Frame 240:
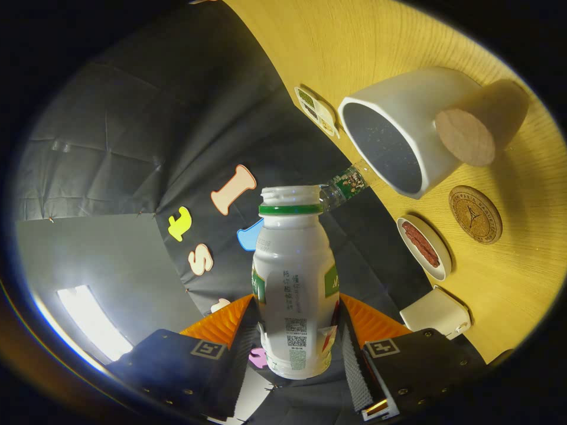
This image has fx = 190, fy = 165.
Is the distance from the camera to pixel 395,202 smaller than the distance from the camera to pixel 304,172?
yes
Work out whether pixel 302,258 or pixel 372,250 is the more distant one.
pixel 372,250
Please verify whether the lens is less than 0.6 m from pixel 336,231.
no
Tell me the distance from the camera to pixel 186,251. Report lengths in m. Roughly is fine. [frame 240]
1.12
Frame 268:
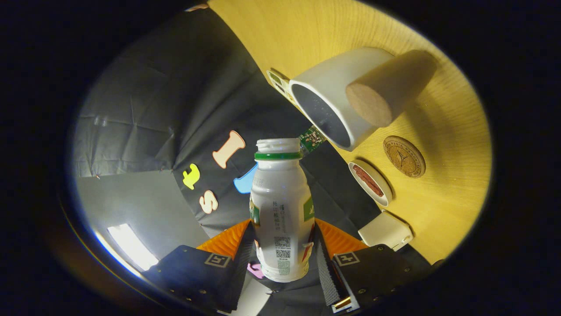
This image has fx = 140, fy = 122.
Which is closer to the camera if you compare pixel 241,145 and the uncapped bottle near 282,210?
uncapped bottle near 282,210
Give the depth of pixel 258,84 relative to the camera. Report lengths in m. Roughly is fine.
0.81
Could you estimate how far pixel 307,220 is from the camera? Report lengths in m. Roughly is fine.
0.10
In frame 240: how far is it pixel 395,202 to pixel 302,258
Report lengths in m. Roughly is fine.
0.46
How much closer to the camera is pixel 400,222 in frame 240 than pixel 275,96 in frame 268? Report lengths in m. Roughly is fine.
0.44
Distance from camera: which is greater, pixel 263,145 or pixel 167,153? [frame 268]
pixel 167,153
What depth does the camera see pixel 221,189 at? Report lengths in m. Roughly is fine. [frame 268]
0.97
